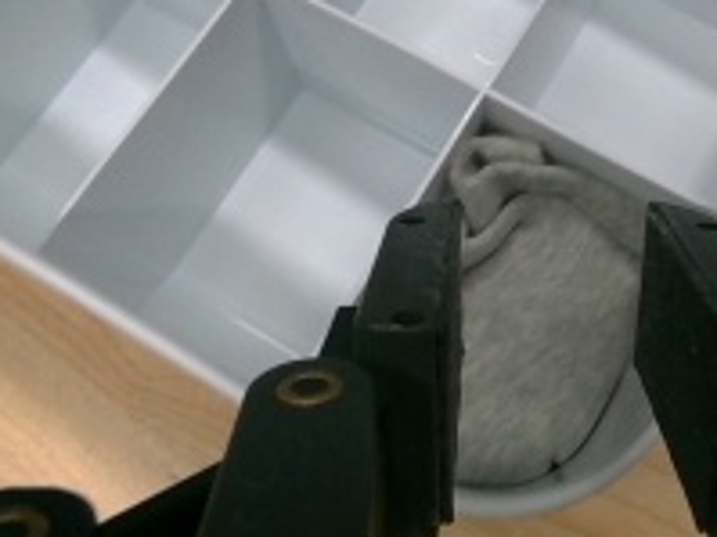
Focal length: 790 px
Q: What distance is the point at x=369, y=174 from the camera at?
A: 22.5 centimeters
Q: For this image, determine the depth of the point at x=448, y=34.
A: 23.2 centimeters
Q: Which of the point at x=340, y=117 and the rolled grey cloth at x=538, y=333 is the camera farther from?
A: The point at x=340, y=117
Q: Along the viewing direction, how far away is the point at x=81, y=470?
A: 21.9 centimeters
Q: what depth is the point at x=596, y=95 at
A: 22.0 centimeters
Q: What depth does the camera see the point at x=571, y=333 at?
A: 18.3 centimeters
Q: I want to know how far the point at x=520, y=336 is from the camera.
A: 18.5 centimeters
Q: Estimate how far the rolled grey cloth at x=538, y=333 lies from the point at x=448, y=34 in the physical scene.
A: 10.0 centimeters
